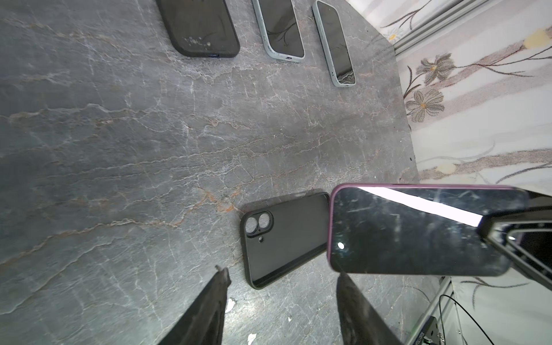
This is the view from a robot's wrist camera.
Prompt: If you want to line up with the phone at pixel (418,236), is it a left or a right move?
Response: right

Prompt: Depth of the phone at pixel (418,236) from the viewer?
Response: around 15.2 cm

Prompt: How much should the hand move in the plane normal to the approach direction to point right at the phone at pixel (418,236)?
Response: right 10.9 cm / down 2.4 cm

